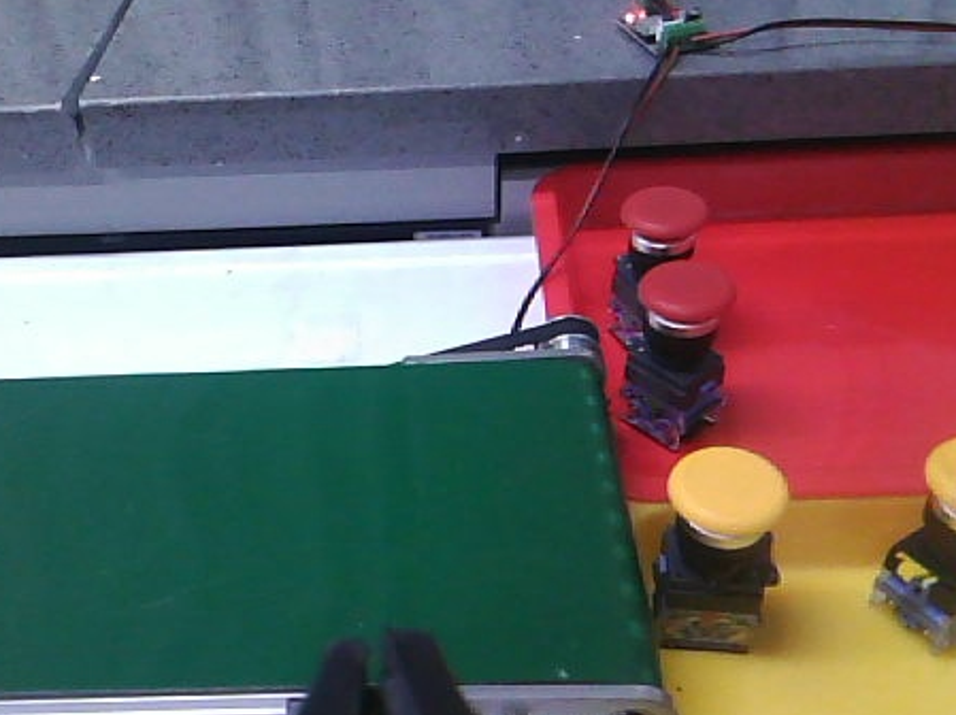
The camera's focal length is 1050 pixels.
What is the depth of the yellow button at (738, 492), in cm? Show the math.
Actual size ≈ 3.7 cm
Endpoints: (669, 492), (788, 492)
Size in the image = 788 − 669 = 119 px
Depth = focal length × actual size ÷ size in the image = 1050 × 3.7 ÷ 119 = 32.6 cm
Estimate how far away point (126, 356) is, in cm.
54.6
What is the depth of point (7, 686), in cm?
31.9
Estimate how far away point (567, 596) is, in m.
0.326
